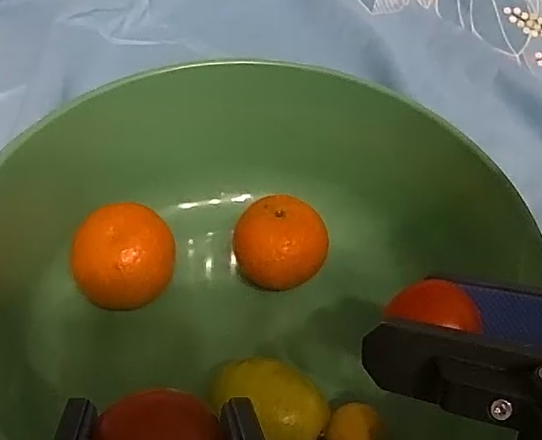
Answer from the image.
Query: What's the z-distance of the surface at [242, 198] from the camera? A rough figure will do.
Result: ~26 cm.
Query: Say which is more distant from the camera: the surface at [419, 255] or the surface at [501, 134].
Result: The surface at [501, 134].
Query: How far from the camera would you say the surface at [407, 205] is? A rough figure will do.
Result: ~24 cm.
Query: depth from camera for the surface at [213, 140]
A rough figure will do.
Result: ~24 cm.
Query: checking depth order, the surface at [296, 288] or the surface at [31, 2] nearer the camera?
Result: The surface at [296, 288].
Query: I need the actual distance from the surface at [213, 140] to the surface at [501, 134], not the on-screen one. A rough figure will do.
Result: ~25 cm.
